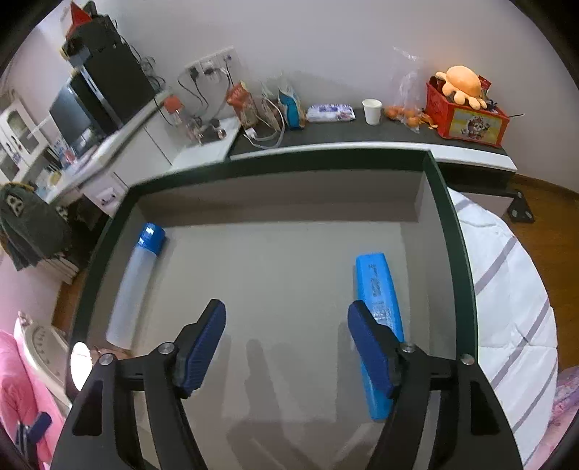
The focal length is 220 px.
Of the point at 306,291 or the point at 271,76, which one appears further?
the point at 271,76

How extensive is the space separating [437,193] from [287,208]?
0.376 feet

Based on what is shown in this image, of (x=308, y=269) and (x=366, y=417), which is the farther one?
(x=308, y=269)

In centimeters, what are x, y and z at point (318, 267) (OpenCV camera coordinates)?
(2.3, 1.4, 15.5)

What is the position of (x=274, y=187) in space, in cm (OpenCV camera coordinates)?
(-0.9, -4.7, 16.8)

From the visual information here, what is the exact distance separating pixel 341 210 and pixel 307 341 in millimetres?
98

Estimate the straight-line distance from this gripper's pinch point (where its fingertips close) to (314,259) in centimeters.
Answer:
4.5

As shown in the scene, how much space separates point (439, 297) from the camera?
99 mm

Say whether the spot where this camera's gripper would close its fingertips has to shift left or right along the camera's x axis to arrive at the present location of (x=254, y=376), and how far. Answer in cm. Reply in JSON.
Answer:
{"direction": "left", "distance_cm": 2.2}

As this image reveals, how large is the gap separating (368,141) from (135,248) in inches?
29.13

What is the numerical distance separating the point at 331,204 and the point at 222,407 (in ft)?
0.556

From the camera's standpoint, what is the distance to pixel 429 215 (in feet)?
0.396

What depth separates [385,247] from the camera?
0.149 metres

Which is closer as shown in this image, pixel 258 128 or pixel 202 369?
pixel 202 369

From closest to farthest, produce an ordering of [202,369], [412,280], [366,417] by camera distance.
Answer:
[202,369], [366,417], [412,280]

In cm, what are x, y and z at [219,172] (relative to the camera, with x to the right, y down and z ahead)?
(-5.3, -6.0, 16.7)

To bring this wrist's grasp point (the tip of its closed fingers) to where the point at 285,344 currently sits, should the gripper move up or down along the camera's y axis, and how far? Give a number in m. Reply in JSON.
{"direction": "down", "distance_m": 0.026}

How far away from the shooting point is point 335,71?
656mm

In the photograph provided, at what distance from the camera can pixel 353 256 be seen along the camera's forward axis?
5.98 inches

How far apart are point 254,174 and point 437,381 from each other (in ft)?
0.556

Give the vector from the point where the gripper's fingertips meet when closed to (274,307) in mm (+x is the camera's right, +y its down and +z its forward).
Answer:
(-9, 4, 19)

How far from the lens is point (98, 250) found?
160 mm

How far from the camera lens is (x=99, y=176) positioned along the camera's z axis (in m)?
0.567

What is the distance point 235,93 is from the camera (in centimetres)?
72.3

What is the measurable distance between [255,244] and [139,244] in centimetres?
11.8

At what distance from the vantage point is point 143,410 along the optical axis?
0.408 ft

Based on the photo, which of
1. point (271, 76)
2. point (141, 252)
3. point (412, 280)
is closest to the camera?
point (412, 280)
